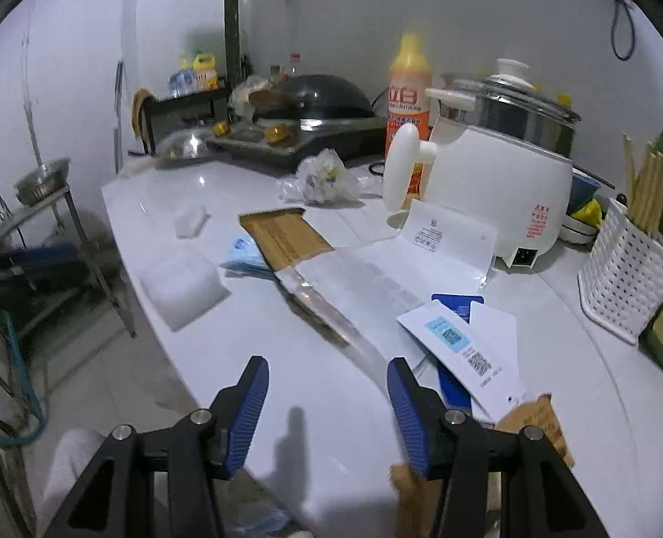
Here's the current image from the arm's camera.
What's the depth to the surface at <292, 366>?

17.8 centimeters

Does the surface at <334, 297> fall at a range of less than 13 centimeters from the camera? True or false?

false

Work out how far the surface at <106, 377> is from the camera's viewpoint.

85.3 centimeters

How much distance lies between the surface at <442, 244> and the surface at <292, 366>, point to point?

19.9 centimeters

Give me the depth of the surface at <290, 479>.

11.8 centimeters

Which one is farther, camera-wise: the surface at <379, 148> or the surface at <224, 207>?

the surface at <379, 148>

